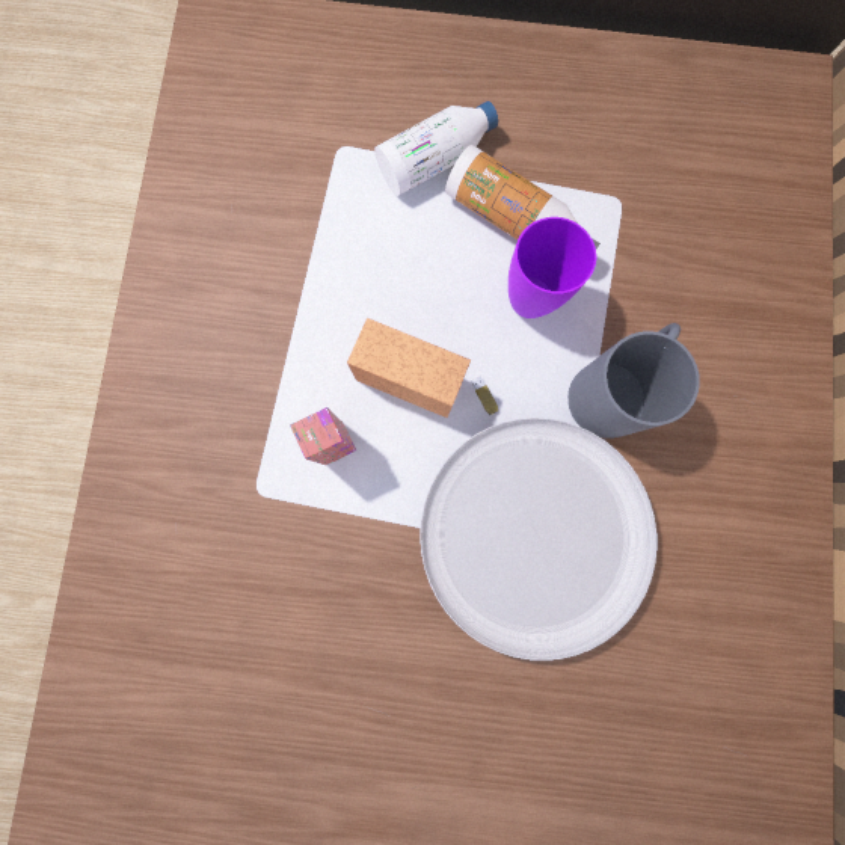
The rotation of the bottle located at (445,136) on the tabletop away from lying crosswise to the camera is 31°.
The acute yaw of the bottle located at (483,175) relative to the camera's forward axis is 60°.
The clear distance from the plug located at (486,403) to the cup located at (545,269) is 85 millimetres.
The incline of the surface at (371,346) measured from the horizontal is 0°.
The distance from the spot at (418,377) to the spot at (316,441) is 119 millimetres.
